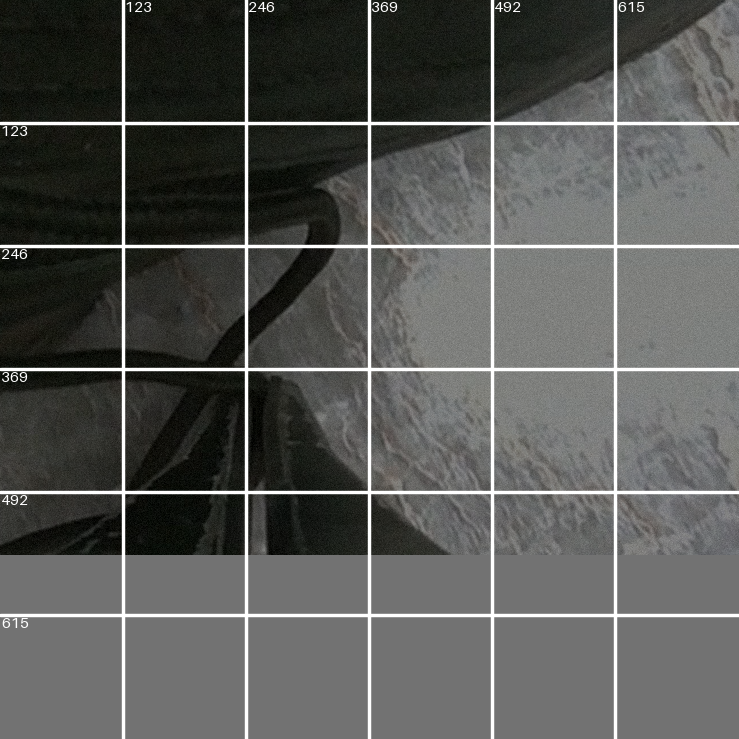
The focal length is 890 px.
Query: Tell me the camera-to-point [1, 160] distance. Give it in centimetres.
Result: 7.1
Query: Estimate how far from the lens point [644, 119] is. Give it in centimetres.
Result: 15.5
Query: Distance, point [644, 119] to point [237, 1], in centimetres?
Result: 10.7
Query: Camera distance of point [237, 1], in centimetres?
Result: 6.3
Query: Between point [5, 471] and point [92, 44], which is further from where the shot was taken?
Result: point [5, 471]
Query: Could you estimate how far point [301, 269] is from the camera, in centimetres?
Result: 14.8
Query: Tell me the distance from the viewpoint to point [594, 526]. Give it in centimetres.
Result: 16.5
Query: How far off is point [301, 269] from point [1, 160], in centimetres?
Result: 8.0
